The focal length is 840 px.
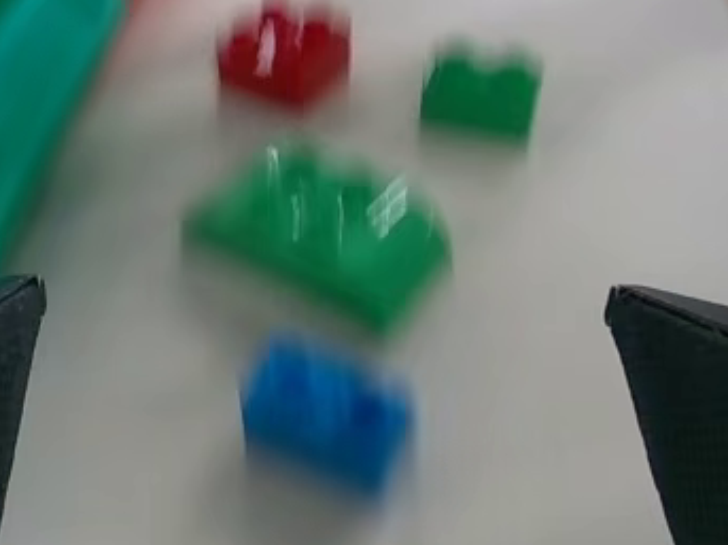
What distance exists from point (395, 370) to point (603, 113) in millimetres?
117

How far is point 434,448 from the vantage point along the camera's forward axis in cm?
17.9

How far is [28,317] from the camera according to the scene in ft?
0.307

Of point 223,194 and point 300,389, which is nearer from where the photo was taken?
point 300,389

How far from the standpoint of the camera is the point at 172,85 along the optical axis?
0.274 meters

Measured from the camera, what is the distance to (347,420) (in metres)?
0.161

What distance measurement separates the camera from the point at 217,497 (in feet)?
0.563

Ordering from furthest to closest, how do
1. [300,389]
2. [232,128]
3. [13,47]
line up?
[232,128]
[13,47]
[300,389]

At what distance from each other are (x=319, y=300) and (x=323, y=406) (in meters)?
0.045

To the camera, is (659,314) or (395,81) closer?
(659,314)

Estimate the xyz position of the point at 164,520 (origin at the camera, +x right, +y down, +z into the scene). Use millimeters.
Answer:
(-41, 51, 168)

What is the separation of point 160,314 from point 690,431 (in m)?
0.144

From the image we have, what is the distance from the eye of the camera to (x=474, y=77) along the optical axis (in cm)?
24.2

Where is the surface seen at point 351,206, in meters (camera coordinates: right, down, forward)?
(-0.004, -0.016, 0.207)

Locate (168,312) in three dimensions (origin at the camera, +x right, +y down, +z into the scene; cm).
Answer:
(-4.9, 1.0, 20.7)

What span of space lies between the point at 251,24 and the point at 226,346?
4.54 inches

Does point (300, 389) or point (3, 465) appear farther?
point (300, 389)

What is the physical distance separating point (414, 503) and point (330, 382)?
31mm

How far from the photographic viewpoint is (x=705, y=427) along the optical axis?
0.086 m

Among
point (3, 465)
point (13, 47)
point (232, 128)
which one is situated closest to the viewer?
point (3, 465)

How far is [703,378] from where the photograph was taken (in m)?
0.087

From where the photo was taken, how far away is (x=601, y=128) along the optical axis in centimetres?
25.5

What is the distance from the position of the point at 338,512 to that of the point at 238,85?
0.146 metres
